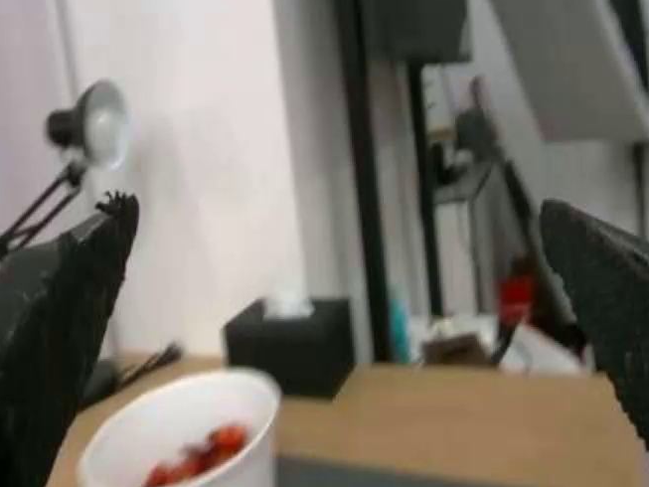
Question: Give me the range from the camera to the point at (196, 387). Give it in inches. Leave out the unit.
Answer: 27.1

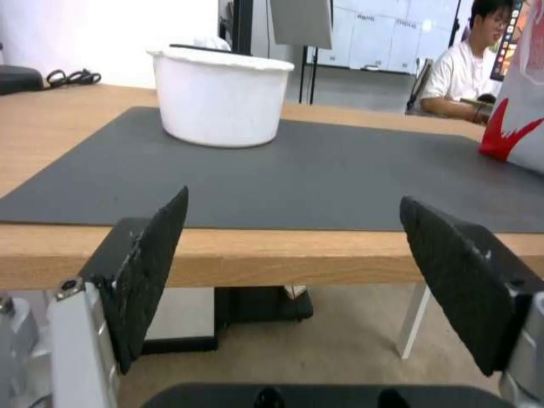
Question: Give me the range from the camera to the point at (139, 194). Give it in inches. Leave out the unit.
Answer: 11.2

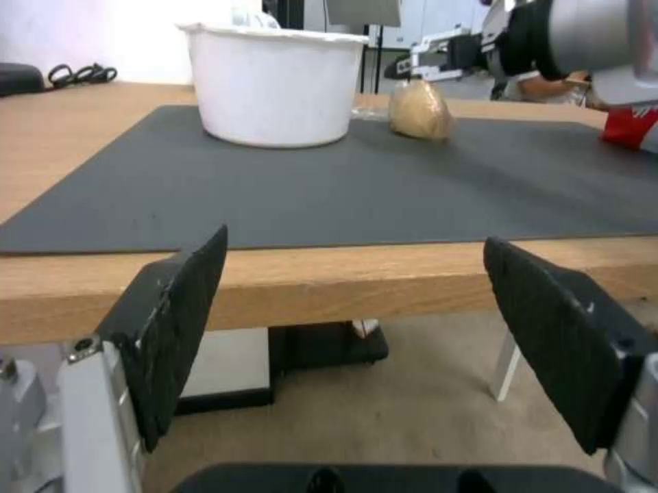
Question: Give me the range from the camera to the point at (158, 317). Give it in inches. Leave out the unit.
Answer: 3.3

